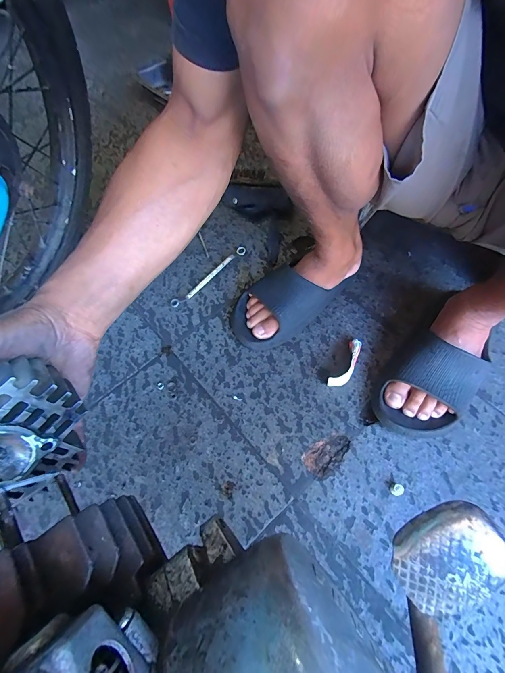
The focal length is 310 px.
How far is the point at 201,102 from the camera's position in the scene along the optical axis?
10.95 inches

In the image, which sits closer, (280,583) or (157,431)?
(280,583)

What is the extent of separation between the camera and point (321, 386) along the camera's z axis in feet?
1.586

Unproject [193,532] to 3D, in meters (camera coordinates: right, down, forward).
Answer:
(-0.075, 0.251, 0.400)

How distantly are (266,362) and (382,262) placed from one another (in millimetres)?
303

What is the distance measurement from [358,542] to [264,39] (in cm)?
49.2

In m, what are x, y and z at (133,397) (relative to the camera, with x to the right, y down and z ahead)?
(-0.186, 0.096, 0.490)

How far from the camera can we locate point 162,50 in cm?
148.6

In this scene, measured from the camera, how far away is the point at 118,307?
29.8cm

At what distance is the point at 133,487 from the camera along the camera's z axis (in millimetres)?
429

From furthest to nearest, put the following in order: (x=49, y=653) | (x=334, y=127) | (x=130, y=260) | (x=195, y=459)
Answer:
(x=195, y=459) → (x=130, y=260) → (x=334, y=127) → (x=49, y=653)

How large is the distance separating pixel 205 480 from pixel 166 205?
13.67 inches

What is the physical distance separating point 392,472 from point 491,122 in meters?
0.417

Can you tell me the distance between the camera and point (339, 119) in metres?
0.235

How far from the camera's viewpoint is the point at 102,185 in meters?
0.751

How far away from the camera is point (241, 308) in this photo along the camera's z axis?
534 mm

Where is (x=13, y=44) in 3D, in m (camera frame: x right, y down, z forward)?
(-0.762, -0.934, 1.000)

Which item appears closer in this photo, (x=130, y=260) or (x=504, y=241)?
(x=130, y=260)

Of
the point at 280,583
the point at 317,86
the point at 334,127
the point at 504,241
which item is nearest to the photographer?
the point at 280,583

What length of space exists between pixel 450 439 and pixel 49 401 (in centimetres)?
48.2

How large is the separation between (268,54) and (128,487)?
0.480 meters

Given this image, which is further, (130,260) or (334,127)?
(130,260)

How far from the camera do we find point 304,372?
19.56 inches
